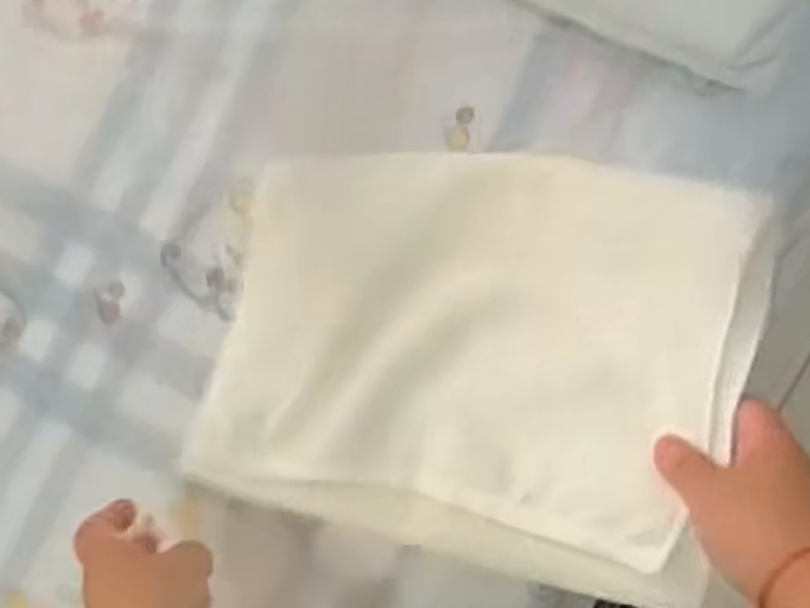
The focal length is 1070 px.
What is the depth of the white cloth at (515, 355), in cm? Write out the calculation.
Endpoints: (237, 292), (736, 410)
Actual size ~ 30.7 cm
Apparent size = sqrt((736 - 237)**2 + (410 - 292)**2) = 513 px
Depth = focal length * actual size / apparent size = 1070 * 30.7 / 513 = 64.0 cm
